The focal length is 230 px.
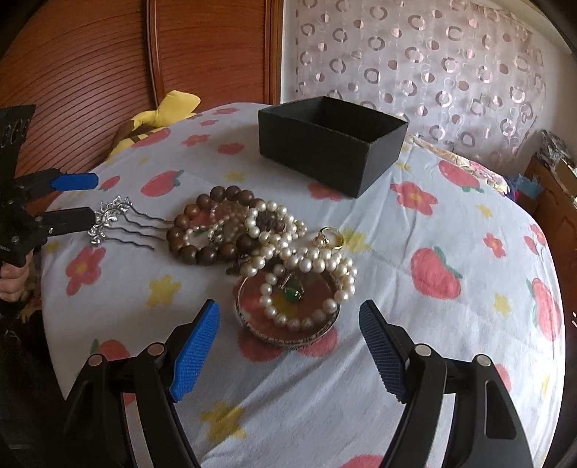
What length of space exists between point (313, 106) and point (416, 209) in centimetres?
19.1

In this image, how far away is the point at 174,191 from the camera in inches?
8.36

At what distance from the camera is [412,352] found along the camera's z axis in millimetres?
66

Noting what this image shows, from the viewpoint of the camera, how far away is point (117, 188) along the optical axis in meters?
0.223

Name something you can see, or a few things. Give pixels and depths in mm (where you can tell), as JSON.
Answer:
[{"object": "green pendant", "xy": [293, 293], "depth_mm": 127}, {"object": "dark wooden bead bracelet", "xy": [204, 229]}, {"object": "round bangle", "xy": [286, 313]}, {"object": "gold ring", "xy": [332, 238]}, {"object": "silver hair comb", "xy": [116, 221], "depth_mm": 182}, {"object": "wooden headboard", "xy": [104, 68]}]

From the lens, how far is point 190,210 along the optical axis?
0.576ft

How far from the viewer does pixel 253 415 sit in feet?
0.282

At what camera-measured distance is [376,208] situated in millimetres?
197

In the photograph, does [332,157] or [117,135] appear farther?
[117,135]

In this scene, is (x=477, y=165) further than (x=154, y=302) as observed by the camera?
Yes

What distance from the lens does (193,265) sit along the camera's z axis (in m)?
0.150

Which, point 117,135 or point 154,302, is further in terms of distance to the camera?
point 117,135

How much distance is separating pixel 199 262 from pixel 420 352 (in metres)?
0.137

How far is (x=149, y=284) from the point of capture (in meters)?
0.137

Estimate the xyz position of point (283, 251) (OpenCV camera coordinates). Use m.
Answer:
(-0.003, 0.010, 0.134)

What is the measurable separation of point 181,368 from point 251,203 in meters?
0.126

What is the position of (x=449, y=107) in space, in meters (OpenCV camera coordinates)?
(1.321, -1.064, 1.326)

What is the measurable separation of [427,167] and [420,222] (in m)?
0.135
